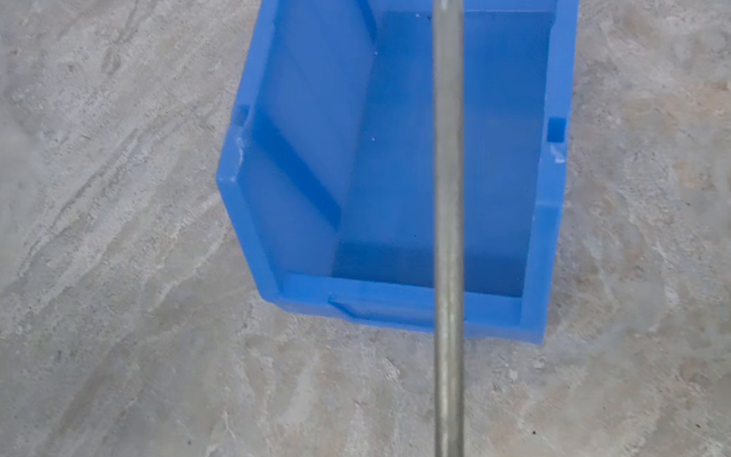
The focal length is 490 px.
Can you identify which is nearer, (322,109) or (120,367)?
(322,109)

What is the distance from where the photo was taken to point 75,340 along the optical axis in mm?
380

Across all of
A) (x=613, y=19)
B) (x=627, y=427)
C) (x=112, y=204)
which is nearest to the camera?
(x=627, y=427)

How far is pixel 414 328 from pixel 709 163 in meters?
0.20

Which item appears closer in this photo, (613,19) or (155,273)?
(613,19)

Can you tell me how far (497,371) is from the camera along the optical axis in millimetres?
278

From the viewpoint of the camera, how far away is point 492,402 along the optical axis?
273mm

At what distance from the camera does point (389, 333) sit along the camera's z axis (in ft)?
1.01

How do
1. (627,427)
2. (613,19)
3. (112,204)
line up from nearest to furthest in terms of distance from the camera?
1. (627,427)
2. (613,19)
3. (112,204)

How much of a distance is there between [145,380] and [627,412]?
0.31 m

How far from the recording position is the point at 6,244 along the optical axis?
0.43 meters

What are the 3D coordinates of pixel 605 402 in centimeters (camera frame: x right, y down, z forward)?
(13.5, 9.2, 25.2)

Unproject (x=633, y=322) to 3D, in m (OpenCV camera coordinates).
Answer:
(0.156, 0.050, 0.261)

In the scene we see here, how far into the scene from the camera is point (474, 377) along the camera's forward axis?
0.924 ft

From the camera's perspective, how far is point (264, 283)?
0.27m

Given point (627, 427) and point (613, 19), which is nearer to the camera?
point (627, 427)

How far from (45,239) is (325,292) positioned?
0.26m

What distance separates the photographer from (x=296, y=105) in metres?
0.29

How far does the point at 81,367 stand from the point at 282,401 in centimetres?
15.0

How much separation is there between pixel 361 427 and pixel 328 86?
19.5 centimetres

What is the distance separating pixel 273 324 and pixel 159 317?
0.280 ft

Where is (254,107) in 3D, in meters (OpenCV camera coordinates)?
(-0.050, -0.052, 0.262)

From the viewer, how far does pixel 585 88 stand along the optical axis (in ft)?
1.06
